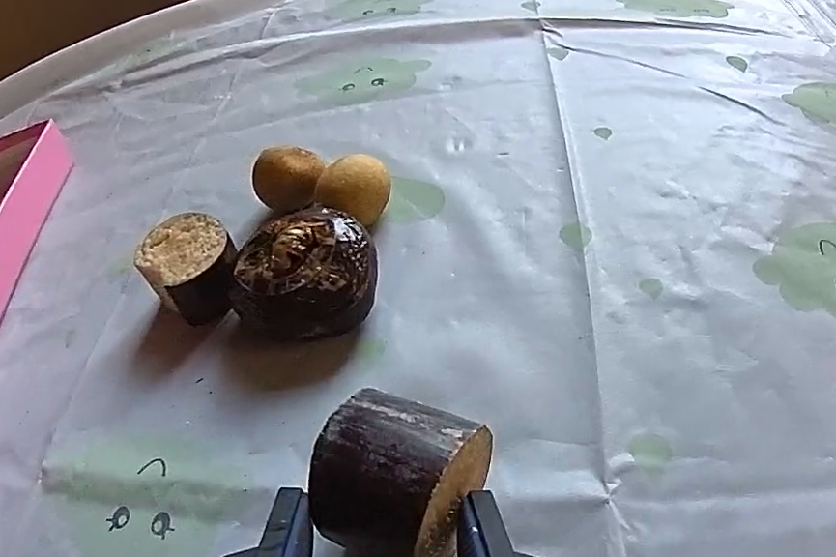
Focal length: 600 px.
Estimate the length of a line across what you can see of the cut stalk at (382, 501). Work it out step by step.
True size ≈ 3.3 cm
Edges: (360, 556), (423, 405)
Apparent size = √((423 − 360)² + (556 − 405)²) = 164 px
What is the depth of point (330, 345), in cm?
17.5
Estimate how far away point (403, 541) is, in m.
0.108
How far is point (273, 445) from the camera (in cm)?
15.8
